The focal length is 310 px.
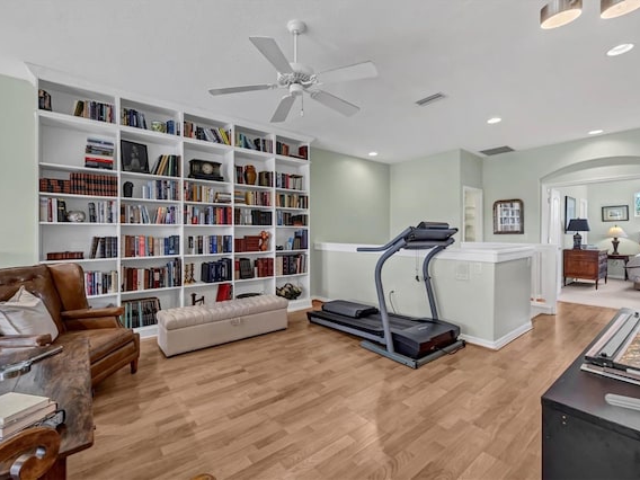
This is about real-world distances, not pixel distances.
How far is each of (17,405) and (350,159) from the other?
5.90 meters

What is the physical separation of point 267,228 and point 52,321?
2.87 meters

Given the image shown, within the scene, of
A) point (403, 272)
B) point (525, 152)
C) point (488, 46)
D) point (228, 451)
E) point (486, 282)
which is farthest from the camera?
point (525, 152)

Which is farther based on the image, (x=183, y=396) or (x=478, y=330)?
(x=478, y=330)

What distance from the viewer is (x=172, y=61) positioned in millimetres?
2876

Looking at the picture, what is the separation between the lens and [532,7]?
2168 mm

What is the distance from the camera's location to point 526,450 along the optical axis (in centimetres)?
174

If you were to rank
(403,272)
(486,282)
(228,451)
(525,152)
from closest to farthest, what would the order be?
(228,451) < (486,282) < (403,272) < (525,152)

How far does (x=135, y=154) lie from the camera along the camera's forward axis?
12.0ft

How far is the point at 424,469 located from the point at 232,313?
2410 millimetres

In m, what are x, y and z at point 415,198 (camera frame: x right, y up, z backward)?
(2.00, 0.86, -6.54)

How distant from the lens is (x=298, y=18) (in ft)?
7.46

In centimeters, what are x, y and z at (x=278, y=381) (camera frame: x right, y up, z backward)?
(-34, -117, -259)

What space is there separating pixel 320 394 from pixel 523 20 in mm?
3181

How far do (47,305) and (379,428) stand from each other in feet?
8.74

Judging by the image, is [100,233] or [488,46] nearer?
[488,46]

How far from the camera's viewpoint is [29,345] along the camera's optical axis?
1912mm

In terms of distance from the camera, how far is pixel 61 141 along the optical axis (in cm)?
342

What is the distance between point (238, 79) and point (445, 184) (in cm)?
435

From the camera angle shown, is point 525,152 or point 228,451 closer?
point 228,451

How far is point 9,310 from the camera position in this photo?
6.89 ft

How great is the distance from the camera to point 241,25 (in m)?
2.37

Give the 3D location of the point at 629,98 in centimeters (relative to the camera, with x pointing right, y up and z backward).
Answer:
(360, 165, -361)
